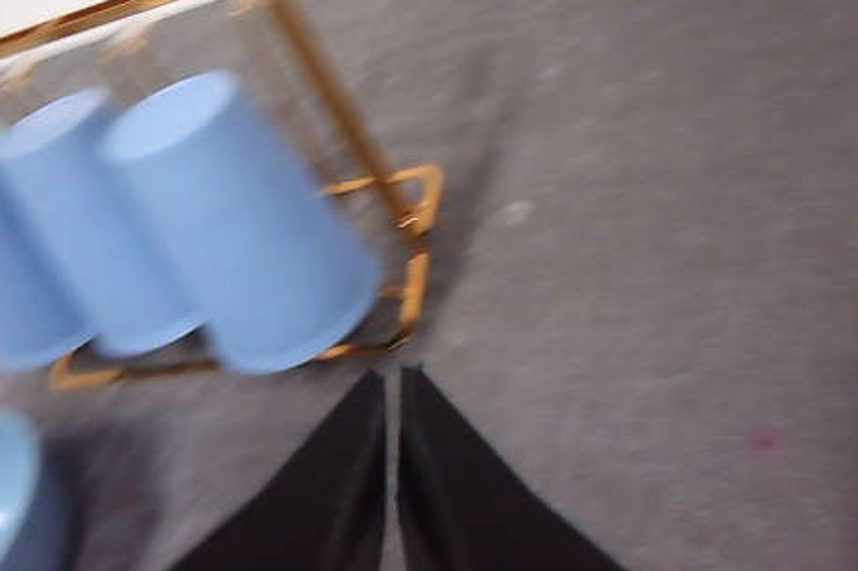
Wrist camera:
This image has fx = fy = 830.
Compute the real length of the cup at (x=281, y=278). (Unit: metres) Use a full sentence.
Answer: Lengthwise, the cup at (x=281, y=278) comes in at around 0.124 m.
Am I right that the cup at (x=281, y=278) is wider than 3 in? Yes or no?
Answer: No.
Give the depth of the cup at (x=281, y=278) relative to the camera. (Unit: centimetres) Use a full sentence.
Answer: The cup at (x=281, y=278) is at a depth of 33.0 cm.
